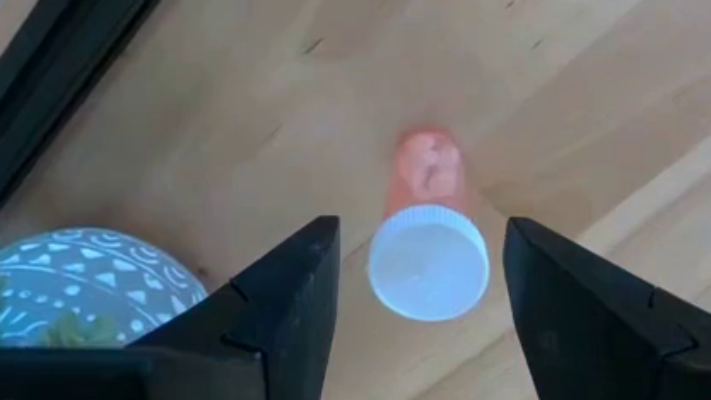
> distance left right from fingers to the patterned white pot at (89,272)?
3.5 inches to the left
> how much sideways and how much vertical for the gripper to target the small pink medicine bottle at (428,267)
0.1 inches to the right, then 0.3 inches down
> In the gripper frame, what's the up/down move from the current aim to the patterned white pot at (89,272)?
1.2 inches down
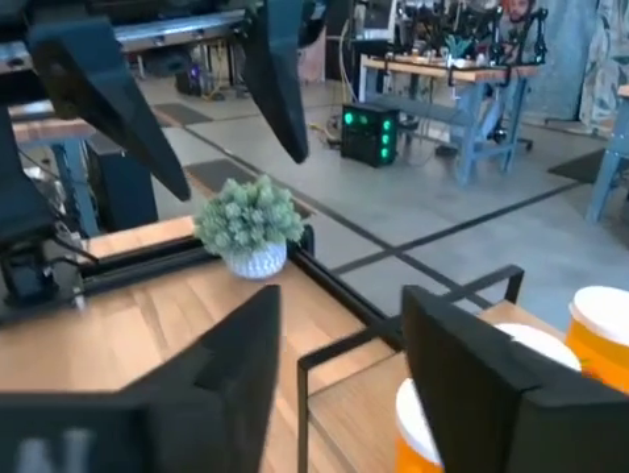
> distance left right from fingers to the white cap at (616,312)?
6.4 inches to the right
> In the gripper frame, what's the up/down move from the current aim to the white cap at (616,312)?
2.7 inches down
